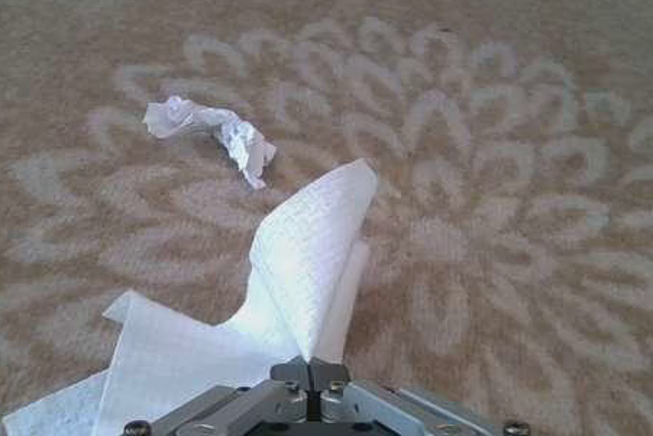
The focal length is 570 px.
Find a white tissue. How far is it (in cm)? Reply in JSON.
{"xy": [180, 116], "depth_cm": 32.7}
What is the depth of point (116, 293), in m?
0.264
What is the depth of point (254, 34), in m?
0.411
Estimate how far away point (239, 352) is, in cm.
23.8
